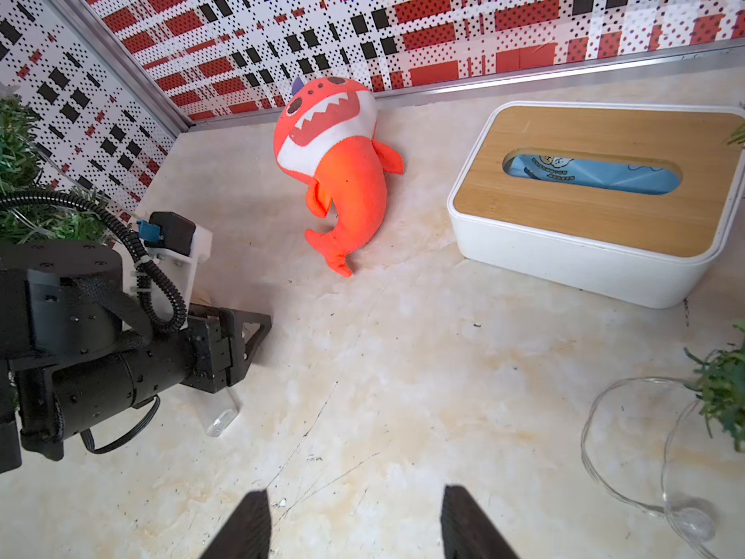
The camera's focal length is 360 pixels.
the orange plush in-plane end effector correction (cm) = left: 2.4 / up: 6.0
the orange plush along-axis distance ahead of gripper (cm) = 34.5
